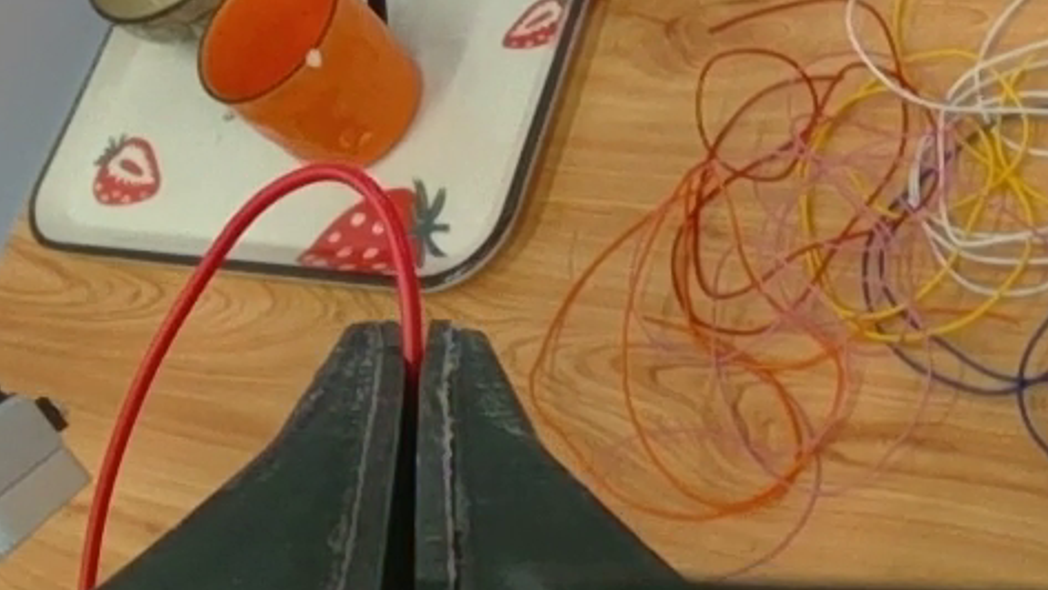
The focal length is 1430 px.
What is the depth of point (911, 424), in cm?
53.8
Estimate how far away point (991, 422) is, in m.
0.522
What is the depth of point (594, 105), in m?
0.699
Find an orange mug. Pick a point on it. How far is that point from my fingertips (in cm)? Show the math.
Where the fingertips would meet: pixel (400, 355), depth: about 14.9 cm
Orange mug: pixel (302, 58), depth: about 74.0 cm
Forward = object depth - fingertip depth = 74.0 - 14.9 = 59.1 cm
Right of the fingertips: about -5.3 cm
Down from the fingertips: about -8.5 cm
Straight-line distance = sqrt(forward^2 + right^2 + down^2) = sqrt(59.1^2 + (-5.3)^2 + (-8.5)^2) = 59.9 cm
